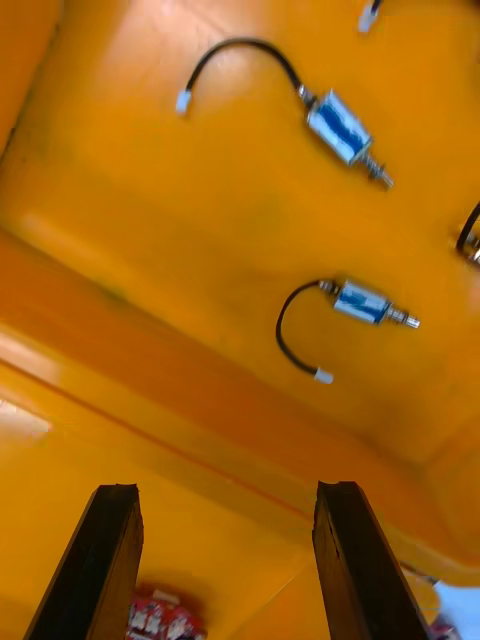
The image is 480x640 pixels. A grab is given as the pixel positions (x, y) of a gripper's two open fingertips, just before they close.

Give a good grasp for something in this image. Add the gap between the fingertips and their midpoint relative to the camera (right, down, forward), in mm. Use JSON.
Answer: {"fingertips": [[350, 332], [386, 273]], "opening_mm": 37, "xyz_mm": [75, -4, 213]}

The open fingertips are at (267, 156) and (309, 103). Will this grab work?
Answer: No

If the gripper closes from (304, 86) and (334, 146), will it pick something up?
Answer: No

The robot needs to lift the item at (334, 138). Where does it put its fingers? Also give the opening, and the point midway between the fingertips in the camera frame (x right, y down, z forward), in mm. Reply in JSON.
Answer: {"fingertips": [[306, 163], [363, 97]], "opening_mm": 37, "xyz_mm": [48, -83, 181]}

